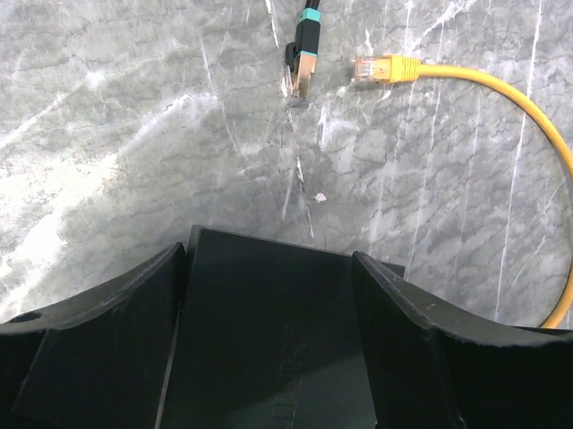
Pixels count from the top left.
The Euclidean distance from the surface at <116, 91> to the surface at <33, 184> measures 4.9 centimeters.
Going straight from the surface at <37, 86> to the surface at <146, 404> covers 12.3 centimeters.
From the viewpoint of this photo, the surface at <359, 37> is 18.5 centimeters away.
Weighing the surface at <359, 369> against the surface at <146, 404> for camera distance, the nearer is the surface at <146, 404>.
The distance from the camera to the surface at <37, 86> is 13.3 centimeters.
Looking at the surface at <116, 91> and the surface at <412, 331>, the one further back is the surface at <116, 91>.
